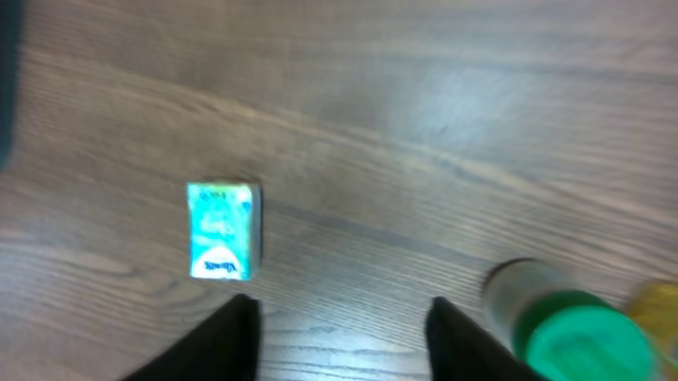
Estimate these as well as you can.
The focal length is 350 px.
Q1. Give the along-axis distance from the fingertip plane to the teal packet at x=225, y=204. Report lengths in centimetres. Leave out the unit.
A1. 14.9

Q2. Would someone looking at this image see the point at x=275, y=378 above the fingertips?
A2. no

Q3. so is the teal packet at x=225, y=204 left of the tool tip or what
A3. yes

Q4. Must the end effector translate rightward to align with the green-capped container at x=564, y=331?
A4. yes

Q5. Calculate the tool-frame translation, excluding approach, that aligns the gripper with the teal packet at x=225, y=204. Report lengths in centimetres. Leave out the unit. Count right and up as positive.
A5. (-8.3, -4.6)

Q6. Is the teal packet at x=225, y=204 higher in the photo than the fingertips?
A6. yes

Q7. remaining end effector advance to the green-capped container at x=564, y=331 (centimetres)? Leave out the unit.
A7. 6.5

